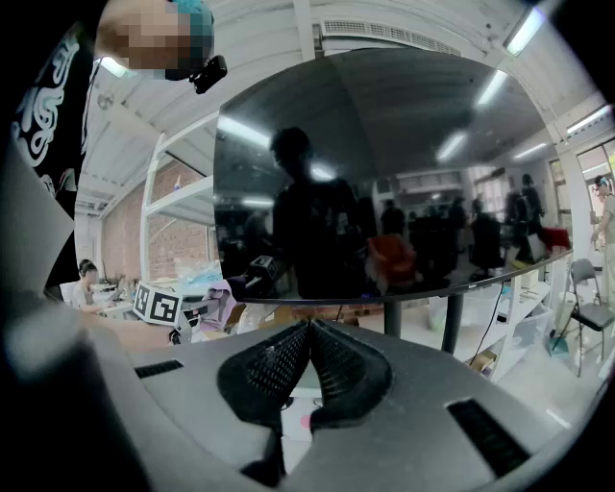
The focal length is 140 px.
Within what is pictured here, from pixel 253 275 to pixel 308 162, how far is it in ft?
1.003

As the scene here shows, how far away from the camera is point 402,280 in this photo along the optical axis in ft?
0.846

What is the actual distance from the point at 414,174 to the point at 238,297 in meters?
0.522

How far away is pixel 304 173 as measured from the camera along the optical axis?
0.982ft

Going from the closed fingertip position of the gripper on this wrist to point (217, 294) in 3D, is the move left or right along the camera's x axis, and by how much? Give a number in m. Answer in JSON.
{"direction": "left", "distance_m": 0.226}

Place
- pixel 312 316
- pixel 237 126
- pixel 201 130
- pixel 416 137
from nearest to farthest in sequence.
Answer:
1. pixel 416 137
2. pixel 237 126
3. pixel 201 130
4. pixel 312 316

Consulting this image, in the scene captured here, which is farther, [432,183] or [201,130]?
[201,130]

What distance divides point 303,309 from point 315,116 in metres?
1.229

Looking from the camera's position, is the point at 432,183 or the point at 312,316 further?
the point at 312,316

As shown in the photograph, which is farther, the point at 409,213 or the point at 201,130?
the point at 201,130

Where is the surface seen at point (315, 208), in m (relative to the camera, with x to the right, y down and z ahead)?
(0.011, -0.084, 0.299)

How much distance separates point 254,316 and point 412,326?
3.089ft

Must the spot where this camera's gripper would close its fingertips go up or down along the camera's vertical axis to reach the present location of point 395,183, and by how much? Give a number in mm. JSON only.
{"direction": "up", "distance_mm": 181}

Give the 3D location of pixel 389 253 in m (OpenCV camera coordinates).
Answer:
(0.155, 0.010, 0.263)

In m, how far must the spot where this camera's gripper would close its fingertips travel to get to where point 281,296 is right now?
0.251

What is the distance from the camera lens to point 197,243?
1.050 m

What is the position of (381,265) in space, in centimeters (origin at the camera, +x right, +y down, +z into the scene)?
(14.0, 3.5, 26.9)

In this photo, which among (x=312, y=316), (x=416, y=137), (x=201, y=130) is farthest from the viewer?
(x=312, y=316)

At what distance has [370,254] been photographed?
0.274 meters

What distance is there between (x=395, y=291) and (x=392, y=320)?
18.0cm

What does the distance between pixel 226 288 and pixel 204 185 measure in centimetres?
42.3

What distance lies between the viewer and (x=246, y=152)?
338 millimetres

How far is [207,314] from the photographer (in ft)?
0.894

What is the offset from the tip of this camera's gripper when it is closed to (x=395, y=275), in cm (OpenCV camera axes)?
(17.6, 0.2, 15.5)

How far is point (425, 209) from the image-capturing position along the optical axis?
9.22 inches

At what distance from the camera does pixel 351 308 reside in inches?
43.83

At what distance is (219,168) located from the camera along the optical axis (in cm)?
36.9
